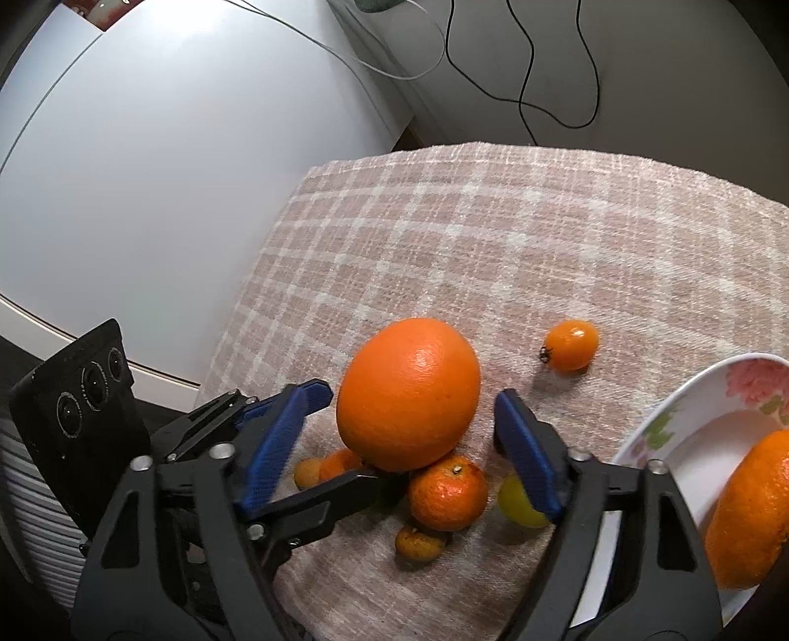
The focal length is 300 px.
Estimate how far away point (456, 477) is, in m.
0.12
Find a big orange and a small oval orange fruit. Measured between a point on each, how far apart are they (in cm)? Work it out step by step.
Big orange: pixel (409, 390), depth ≈ 11.7 cm
Small oval orange fruit: pixel (448, 495), depth ≈ 11.5 cm
Offset in the image plane ≈ 5.3 cm
Depth offset = 11.7 - 11.5 = 0.2 cm
Total distance = √(offset in the image plane² + depth offset²) = √(5.3² + 0.2²) = 5.3 cm
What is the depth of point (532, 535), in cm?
11.1
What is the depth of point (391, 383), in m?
0.12
